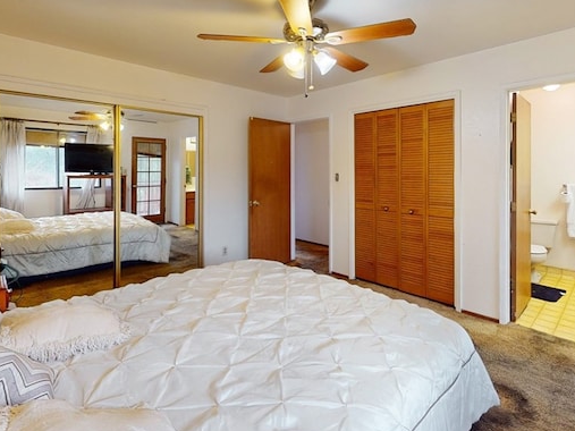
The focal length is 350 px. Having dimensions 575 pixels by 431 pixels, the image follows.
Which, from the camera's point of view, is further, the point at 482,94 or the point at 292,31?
the point at 482,94

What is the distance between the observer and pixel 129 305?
1.85 metres

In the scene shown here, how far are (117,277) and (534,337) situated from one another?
382 cm

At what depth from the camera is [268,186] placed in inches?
183

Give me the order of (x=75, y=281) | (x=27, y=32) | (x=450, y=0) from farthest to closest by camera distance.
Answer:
(x=75, y=281) → (x=27, y=32) → (x=450, y=0)

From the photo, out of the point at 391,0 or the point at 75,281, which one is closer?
the point at 391,0

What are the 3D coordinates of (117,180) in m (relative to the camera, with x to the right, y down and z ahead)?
(-1.71, -0.35, 3.62)

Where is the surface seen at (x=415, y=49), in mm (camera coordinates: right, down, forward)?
(1114, -1440, 2988)

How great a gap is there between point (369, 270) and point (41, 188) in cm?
341

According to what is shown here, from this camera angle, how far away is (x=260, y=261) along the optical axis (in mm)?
2742

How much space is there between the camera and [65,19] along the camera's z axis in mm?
2586

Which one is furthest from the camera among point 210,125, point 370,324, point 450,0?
point 210,125

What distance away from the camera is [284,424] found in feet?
3.16

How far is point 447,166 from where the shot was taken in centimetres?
334

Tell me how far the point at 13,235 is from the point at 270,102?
3189 millimetres

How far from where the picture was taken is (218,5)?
2280 mm

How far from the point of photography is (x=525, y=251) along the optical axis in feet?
10.7

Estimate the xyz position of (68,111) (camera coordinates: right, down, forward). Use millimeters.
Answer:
(-2010, -957, 3314)

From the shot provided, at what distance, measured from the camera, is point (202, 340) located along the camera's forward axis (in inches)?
56.1

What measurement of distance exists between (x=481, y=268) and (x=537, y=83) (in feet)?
5.27

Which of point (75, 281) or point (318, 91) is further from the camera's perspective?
point (318, 91)

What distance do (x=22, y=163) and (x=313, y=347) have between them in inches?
122

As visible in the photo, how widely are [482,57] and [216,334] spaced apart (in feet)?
10.3
